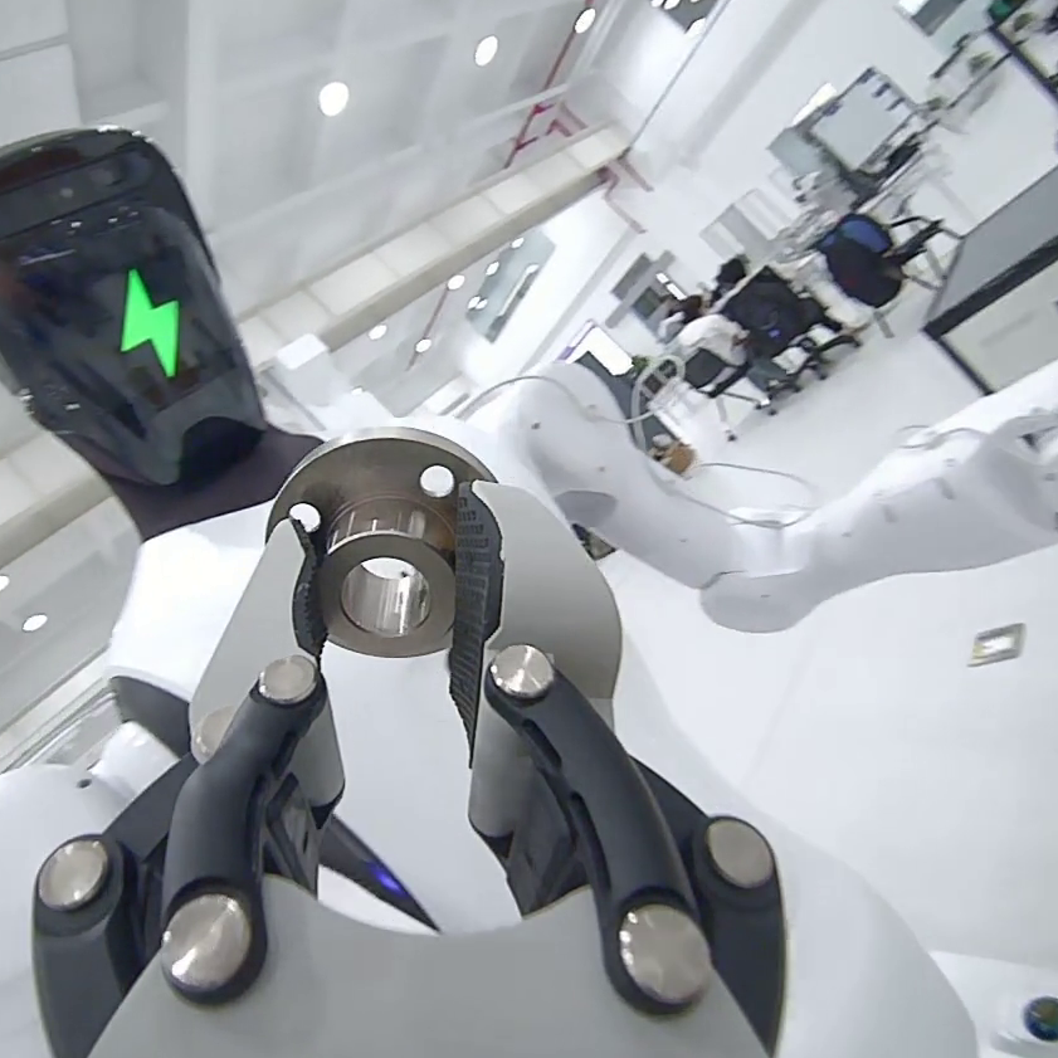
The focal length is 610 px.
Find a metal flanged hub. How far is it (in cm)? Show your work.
Location: (381, 490)
Endpoints: (341, 646), (401, 427)
Span in pixels = √((401 − 341)² + (646 − 427)²) = 227 px
Physical span ≈ 5.1 cm
Depth = focal length × physical span ÷ span in pixels = 610 × 5.1 ÷ 227 = 13.7 cm
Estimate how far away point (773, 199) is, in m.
4.402
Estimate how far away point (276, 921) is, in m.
0.060
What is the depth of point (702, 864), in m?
0.069
